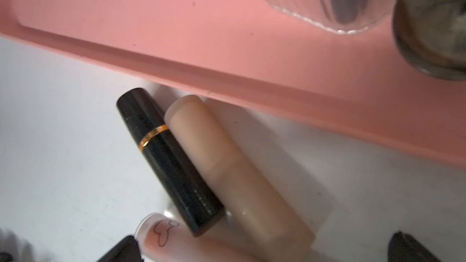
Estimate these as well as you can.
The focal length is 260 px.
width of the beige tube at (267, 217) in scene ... 20 mm
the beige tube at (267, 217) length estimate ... 83 mm
